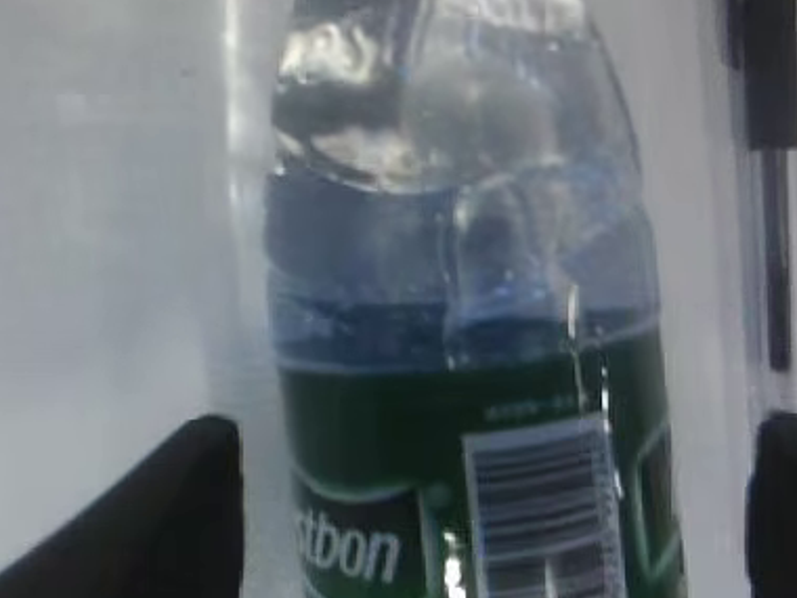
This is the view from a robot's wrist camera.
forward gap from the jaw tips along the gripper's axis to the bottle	25 mm.
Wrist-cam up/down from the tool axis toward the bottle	Up.
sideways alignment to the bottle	Left: 5 mm.
